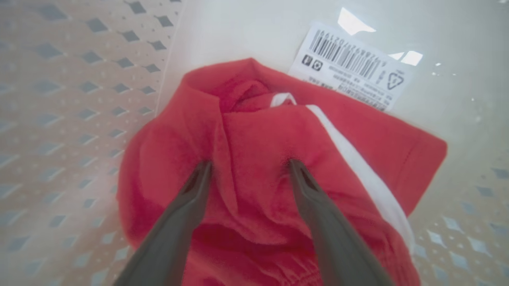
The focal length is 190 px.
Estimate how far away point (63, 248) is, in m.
0.102
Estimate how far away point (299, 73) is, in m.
0.145
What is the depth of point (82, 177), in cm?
11.5
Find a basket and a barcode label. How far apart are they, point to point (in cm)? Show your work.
Basket: at (80, 80), depth: about 9.3 cm
Barcode label: at (350, 64), depth: about 14.1 cm
Offset across the image: about 16.0 cm
Depth offset = 14.1 - 9.3 = 4.8 cm
Straight-line distance = sqrt(offset across the image^2 + depth offset^2) = sqrt(16.0^2 + 4.8^2) = 16.7 cm
